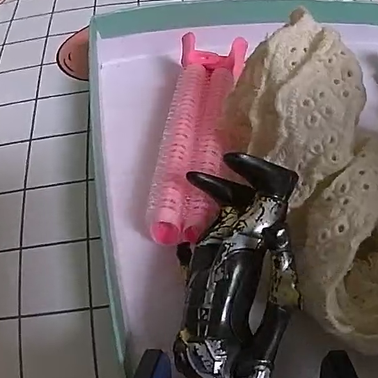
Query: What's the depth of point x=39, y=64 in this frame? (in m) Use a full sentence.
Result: Along the camera's viewing axis, point x=39, y=64 is 0.232m out.
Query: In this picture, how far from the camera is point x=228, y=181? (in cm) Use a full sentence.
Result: Point x=228, y=181 sits 14.1cm from the camera.
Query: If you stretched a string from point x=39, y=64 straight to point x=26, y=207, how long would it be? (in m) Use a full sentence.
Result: The distance from point x=39, y=64 to point x=26, y=207 is 0.098m.
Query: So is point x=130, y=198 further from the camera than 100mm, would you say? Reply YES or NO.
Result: YES
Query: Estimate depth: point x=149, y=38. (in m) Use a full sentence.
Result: Point x=149, y=38 has a depth from the camera of 0.221m.
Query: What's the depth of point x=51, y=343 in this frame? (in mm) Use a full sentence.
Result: Looking through the camera, point x=51, y=343 is about 145mm away.
